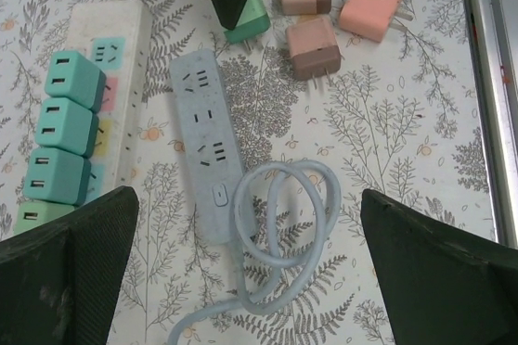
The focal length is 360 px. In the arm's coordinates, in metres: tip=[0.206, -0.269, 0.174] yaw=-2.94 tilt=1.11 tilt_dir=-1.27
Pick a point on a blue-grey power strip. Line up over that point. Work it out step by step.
Blue-grey power strip: at (201, 140)
Where the gripper would land: (289, 217)
Error right in the picture ≈ -0.071 m
Error up in the picture ≈ 0.064 m
Picture right, in the arm's axes = (cos(yaw), sin(yaw)) = (cos(-2.94), sin(-2.94)) = (-0.980, -0.200)
Picture up, in the arm's axes = (-sin(yaw), cos(yaw)) = (0.200, -0.980)
Move = error right · picture right + error up · picture up = -0.071 · (-0.980, -0.200) + 0.064 · (0.200, -0.980) = (0.082, -0.049) m
Goal = tip + move = (0.206, -0.269) + (0.082, -0.049) = (0.288, -0.318) m
Distance to move = √(0.082² + (-0.049)²) = 0.096 m
Lined up before moving (within 0.02 m)? 0.096 ≥ 0.02, so no
